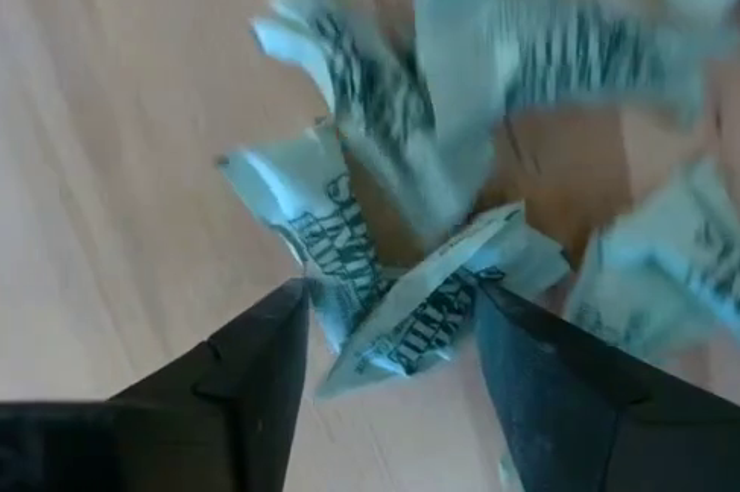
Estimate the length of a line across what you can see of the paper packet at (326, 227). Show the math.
Actual size ≈ 3.6 cm
Edge pixels: (273, 142), (373, 302)
Size in the image = √((373 − 273)² + (302 − 142)²) = 189 px
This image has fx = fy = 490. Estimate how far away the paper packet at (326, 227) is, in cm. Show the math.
Distance from the camera = focal length × actual size / size in the image = 490 × 3.6 / 189 = 9.3 cm
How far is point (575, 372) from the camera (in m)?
0.068
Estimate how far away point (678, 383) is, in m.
0.065
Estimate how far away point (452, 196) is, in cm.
9.4
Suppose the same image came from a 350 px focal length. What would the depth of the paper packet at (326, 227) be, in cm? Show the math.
Distance from the camera = focal length × actual size / size in the image = 350 × 3.6 / 189 = 6.7 cm
